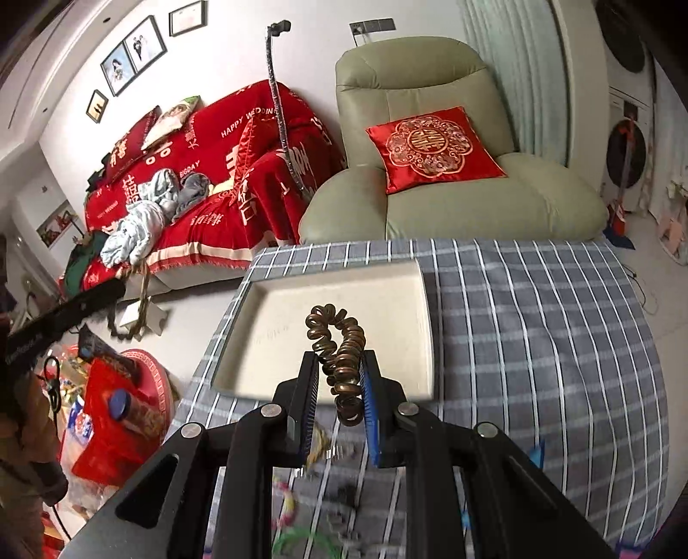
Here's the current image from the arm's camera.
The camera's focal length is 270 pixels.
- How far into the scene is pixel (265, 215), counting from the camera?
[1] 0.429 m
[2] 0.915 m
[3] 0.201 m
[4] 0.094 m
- 2
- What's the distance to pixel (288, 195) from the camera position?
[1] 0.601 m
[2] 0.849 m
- 2
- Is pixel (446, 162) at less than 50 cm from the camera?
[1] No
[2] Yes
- 1
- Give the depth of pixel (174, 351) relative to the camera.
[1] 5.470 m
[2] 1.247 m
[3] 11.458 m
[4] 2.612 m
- 2
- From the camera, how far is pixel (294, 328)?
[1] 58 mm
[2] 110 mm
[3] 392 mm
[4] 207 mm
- 3
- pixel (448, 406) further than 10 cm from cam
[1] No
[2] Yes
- 2
